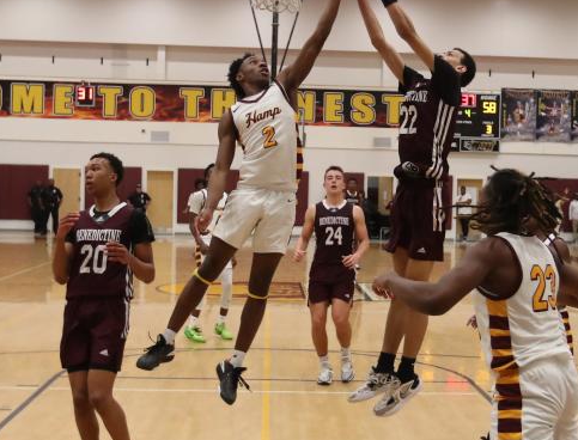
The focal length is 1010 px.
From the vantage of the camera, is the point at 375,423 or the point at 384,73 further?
the point at 384,73

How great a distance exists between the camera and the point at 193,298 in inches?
225

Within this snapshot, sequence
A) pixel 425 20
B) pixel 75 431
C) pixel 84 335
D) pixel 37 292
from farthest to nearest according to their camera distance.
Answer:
1. pixel 425 20
2. pixel 37 292
3. pixel 75 431
4. pixel 84 335

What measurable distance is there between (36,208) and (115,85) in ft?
15.6

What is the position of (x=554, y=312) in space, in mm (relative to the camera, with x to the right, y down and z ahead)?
(1006, 350, 3737)

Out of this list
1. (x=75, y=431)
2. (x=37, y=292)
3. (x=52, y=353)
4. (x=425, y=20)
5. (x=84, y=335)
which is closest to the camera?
(x=84, y=335)

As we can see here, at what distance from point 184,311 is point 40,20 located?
30.4 m

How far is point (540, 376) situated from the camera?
3658mm

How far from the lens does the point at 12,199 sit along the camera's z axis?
3449cm

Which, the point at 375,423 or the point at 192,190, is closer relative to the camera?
the point at 375,423

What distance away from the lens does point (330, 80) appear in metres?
33.9

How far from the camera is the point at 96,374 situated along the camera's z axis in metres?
5.43

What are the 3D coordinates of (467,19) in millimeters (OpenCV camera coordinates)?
(5939, -6668, 33514)

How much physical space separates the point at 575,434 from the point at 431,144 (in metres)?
2.32

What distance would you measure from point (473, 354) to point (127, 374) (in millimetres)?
4031

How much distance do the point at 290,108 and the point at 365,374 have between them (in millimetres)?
4947

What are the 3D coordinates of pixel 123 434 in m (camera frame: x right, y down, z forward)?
(-0.91, 1.19, 5.61)

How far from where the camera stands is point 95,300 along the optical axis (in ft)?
18.2

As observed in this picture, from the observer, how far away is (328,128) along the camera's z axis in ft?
109

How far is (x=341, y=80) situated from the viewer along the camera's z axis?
33.9 meters

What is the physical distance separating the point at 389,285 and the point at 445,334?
9.50 meters

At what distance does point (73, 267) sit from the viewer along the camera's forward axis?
5.61 metres

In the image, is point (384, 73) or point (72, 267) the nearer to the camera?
point (72, 267)
